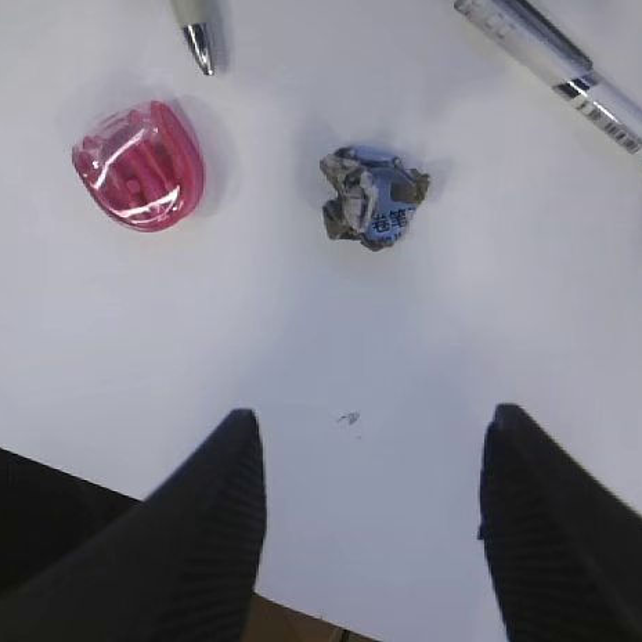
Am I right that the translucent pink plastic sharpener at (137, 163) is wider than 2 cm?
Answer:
Yes
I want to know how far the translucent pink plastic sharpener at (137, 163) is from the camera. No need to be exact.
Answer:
Maybe 0.23 m.
